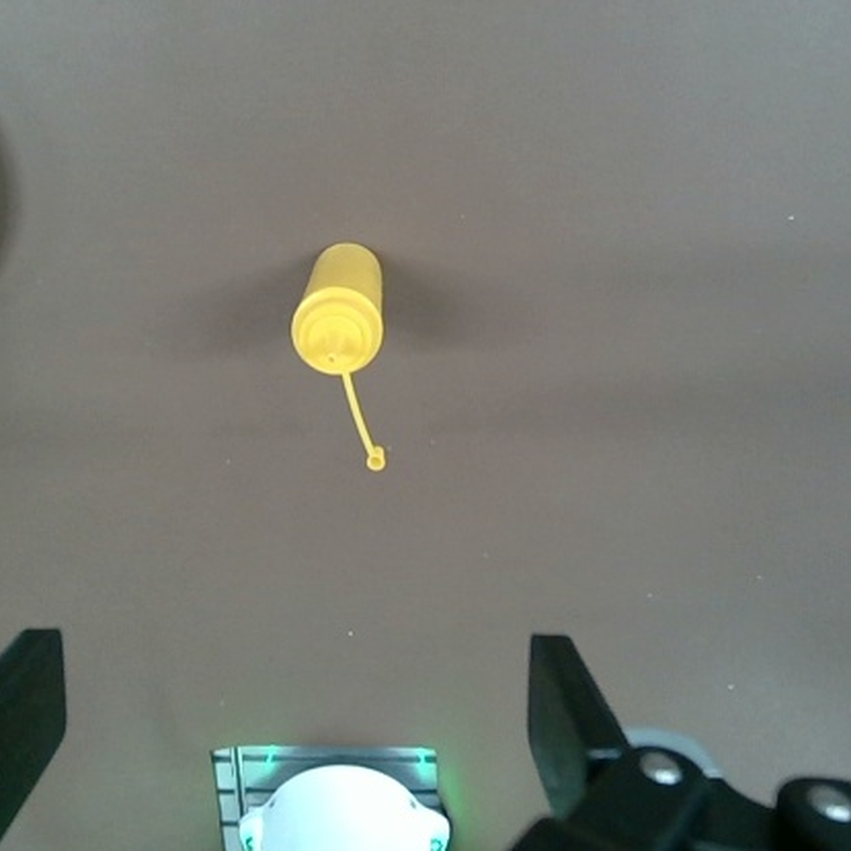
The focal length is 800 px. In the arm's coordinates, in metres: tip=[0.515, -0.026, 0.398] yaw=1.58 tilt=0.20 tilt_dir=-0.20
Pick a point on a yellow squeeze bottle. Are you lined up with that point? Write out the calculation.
Yellow squeeze bottle: pixel (339, 316)
Where the gripper would land: (349, 325)
Offset right in the picture ≈ -0.005 m
Offset up in the picture ≈ 0.004 m
Picture right, in the arm's axes = (cos(yaw), sin(yaw)) = (cos(1.58), sin(1.58)) = (-0.009, 1.000)
Picture up, in the arm's axes = (-sin(yaw), cos(yaw)) = (-1.000, -0.009)
Move = offset right × picture right + offset up × picture up = -0.005 × (-0.009, 1.000) + 0.004 × (-1.000, -0.009) = (-0.004, -0.005) m
Target = tip + move = (0.515, -0.026) + (-0.004, -0.005) = (0.511, -0.031) m
Distance to move = √((-0.004)² + (-0.005)²) = 0.006 m
Lined up (within 0.02 m)? 0.006 < 0.02, so yes
